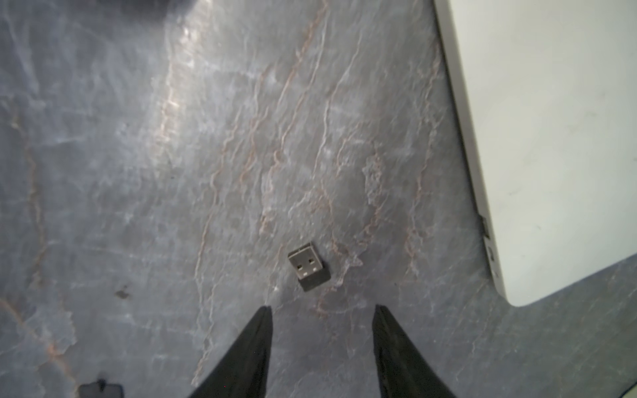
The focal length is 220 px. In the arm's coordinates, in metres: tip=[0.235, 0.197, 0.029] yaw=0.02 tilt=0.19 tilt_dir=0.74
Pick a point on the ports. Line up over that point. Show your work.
Ports: at (485, 226)
Where the gripper would land: (316, 289)
Gap right in the image ~ 0.081 m
Gap up in the image ~ 0.030 m
Image right, in the arm's axes = (cos(yaw), sin(yaw)) = (cos(0.02), sin(0.02)) = (1.000, 0.020)
Image up, in the arm's axes = (-sin(yaw), cos(yaw)) = (-0.020, 1.000)
Move = gap right * image right + gap up * image up = 0.081 * (1.000, 0.020) + 0.030 * (-0.020, 1.000) = (0.080, 0.032) m
Goal = tip + move = (0.235, 0.197) + (0.080, 0.032) = (0.315, 0.229) m
Length of the move = sqrt(0.080**2 + 0.032**2) = 0.086 m
Lined up before the move (within 0.02 m)? 0.086 >= 0.02, so no
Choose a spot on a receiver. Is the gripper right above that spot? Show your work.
Receiver: at (310, 266)
Where the gripper would land: (316, 289)
Gap right in the image ~ -0.003 m
Gap up in the image ~ 0.013 m
Image right, in the arm's axes = (cos(yaw), sin(yaw)) = (cos(0.02), sin(0.02)) = (1.000, 0.020)
Image up, in the arm's axes = (-sin(yaw), cos(yaw)) = (-0.020, 1.000)
Move = gap right * image right + gap up * image up = -0.003 * (1.000, 0.020) + 0.013 * (-0.020, 1.000) = (-0.003, 0.013) m
Goal = tip + move = (0.235, 0.197) + (-0.003, 0.013) = (0.232, 0.210) m
Length of the move = sqrt((-0.003)**2 + 0.013**2) = 0.013 m
Lined up (within 0.02 m)? 0.013 < 0.02, so yes
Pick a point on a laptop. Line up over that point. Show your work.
Laptop: at (551, 137)
Where the gripper would land: (316, 289)
Gap right in the image ~ 0.091 m
Gap up in the image ~ 0.069 m
Image right, in the arm's axes = (cos(yaw), sin(yaw)) = (cos(0.02), sin(0.02)) = (1.000, 0.020)
Image up, in the arm's axes = (-sin(yaw), cos(yaw)) = (-0.020, 1.000)
Move = gap right * image right + gap up * image up = 0.091 * (1.000, 0.020) + 0.069 * (-0.020, 1.000) = (0.090, 0.071) m
Goal = tip + move = (0.235, 0.197) + (0.090, 0.071) = (0.325, 0.268) m
Length of the move = sqrt(0.090**2 + 0.071**2) = 0.115 m
Lined up before the move (within 0.02 m)? 0.115 >= 0.02, so no
